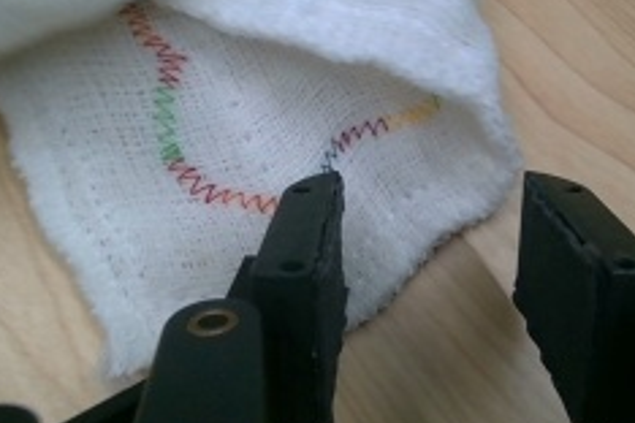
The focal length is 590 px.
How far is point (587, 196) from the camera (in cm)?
8.6
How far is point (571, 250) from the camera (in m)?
0.075
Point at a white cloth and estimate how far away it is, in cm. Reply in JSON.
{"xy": [299, 61], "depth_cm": 10.6}
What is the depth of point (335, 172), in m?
0.094
